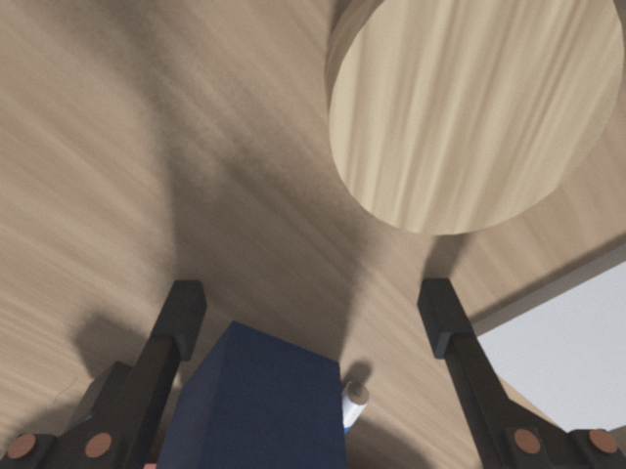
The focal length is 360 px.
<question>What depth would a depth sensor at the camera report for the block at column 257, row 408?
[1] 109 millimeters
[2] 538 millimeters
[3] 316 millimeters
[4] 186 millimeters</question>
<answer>[1] 109 millimeters</answer>
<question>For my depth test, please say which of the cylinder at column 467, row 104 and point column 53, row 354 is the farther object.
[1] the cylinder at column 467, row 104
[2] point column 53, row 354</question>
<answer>[2] point column 53, row 354</answer>
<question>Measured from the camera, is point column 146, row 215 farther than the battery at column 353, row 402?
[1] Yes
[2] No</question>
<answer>[2] No</answer>
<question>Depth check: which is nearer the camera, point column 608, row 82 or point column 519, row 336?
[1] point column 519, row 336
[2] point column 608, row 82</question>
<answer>[2] point column 608, row 82</answer>
